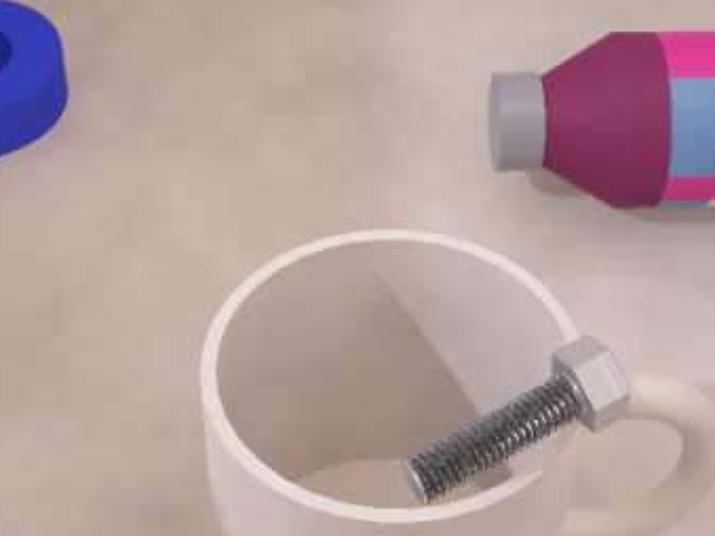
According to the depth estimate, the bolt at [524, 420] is 11.7 in from the camera.
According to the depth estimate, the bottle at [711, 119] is 17.3 in from the camera.
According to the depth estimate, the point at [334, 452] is 15.6 in from the camera.
